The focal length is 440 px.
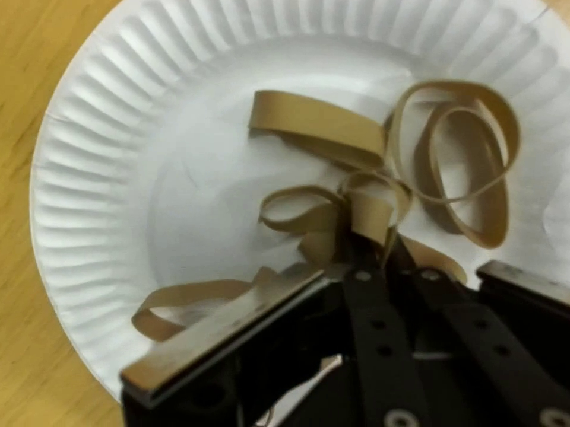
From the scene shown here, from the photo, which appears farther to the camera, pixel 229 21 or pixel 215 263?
pixel 215 263

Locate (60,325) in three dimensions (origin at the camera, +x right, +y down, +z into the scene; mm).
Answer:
(-107, 54, 211)

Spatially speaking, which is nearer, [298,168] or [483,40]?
[483,40]

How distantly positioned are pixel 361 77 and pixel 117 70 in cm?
8.8

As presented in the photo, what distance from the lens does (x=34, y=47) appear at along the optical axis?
0.170 meters

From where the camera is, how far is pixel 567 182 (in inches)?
6.18

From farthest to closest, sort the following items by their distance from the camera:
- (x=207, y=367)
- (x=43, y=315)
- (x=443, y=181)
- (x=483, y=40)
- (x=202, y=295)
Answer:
(x=43, y=315)
(x=202, y=295)
(x=443, y=181)
(x=483, y=40)
(x=207, y=367)

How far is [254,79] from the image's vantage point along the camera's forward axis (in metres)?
0.162

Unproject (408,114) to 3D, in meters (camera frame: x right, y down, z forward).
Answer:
(0.046, -0.037, 0.160)

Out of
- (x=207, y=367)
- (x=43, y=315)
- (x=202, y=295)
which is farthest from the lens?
(x=43, y=315)

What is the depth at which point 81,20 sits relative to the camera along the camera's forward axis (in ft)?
0.540

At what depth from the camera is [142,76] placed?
16.1 cm

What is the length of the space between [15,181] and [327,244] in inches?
5.32

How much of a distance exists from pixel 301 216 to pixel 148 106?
72mm

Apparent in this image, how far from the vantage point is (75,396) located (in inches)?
8.79

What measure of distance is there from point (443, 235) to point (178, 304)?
0.374 feet

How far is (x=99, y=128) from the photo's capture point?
16.6 centimetres

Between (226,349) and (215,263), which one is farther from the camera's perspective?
(215,263)

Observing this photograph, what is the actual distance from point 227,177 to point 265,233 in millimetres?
28

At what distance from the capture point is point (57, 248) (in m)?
0.182

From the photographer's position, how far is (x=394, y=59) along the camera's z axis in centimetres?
15.4

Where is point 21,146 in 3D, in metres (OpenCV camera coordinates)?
(-0.109, -0.028, 0.184)

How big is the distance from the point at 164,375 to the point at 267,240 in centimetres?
10.1
